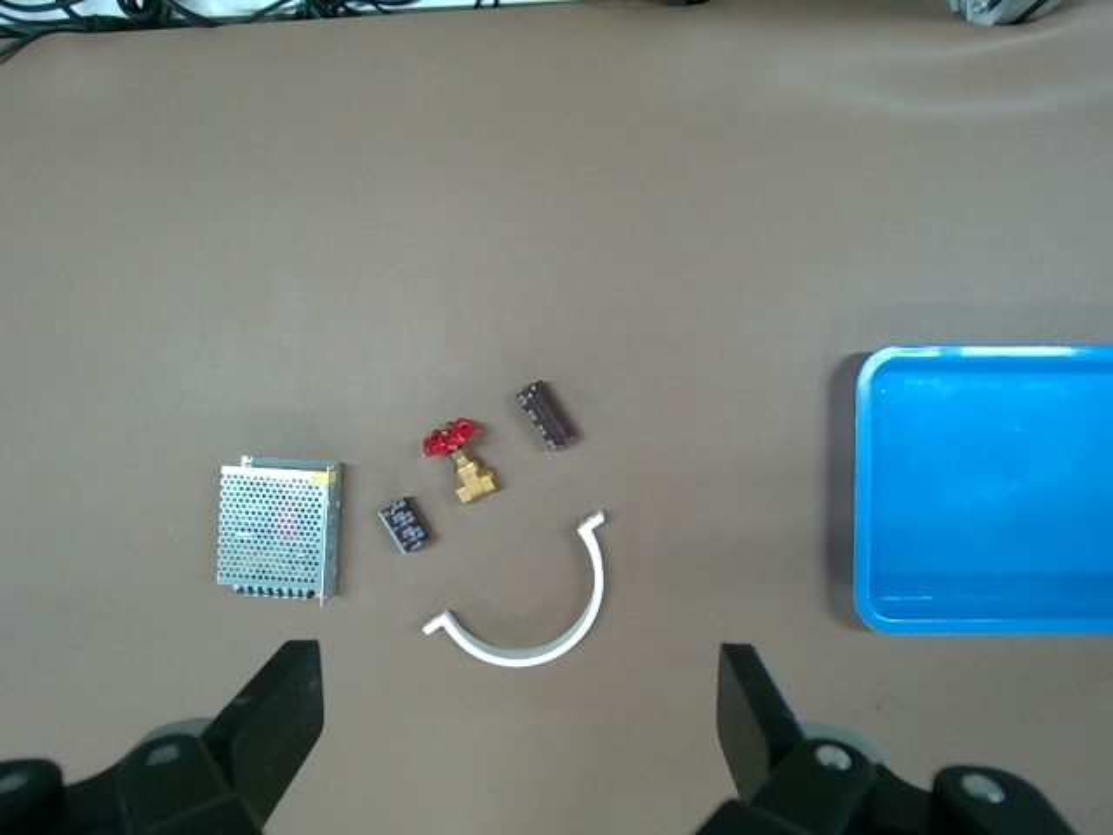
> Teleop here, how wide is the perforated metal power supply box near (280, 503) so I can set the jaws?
Approx. 10.5 cm
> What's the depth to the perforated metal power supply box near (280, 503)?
Approx. 60.9 cm
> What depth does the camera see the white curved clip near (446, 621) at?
Approx. 63.2 cm
